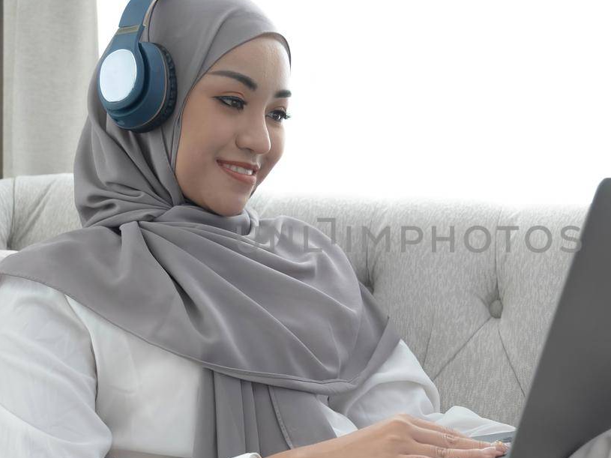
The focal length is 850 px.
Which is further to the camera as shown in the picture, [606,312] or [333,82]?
[333,82]

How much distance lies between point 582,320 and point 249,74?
668 millimetres

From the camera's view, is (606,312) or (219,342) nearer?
(606,312)

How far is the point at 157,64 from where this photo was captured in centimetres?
123

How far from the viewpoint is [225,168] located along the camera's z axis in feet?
4.18

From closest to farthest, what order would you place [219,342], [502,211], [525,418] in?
1. [525,418]
2. [219,342]
3. [502,211]

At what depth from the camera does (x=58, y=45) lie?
213cm

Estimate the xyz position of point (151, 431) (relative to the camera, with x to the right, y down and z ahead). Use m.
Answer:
(-0.19, 0.26, 1.11)

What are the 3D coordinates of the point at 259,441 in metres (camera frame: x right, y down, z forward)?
(-0.06, 0.28, 1.12)

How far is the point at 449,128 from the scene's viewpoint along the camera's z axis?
6.34 feet

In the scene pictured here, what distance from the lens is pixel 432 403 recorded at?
136 cm

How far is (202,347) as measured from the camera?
3.67 feet

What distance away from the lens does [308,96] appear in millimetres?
2083

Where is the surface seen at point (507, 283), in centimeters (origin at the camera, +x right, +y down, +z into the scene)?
(35, 9, 144)

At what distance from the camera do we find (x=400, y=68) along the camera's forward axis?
1.99 metres

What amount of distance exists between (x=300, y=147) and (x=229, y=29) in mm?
855

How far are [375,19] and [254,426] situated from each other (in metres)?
1.20

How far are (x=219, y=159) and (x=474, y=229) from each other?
0.48 meters

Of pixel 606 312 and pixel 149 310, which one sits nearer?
pixel 606 312

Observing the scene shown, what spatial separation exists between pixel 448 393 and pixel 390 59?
899 mm

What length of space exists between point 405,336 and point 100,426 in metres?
0.59

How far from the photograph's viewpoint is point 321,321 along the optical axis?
4.17ft

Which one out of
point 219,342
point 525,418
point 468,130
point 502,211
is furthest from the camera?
point 468,130
